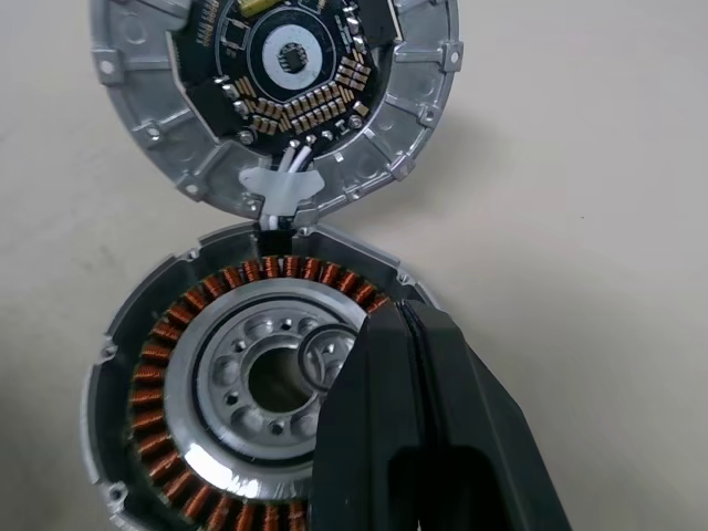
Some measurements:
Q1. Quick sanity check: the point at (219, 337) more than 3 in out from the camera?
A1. yes

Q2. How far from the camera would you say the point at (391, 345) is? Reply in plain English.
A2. The camera is separated from the point at (391, 345) by 2.9 in.

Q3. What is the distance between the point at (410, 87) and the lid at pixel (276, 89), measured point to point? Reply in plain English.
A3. distance from the point at (410, 87) to the lid at pixel (276, 89) is roughly 1.5 in

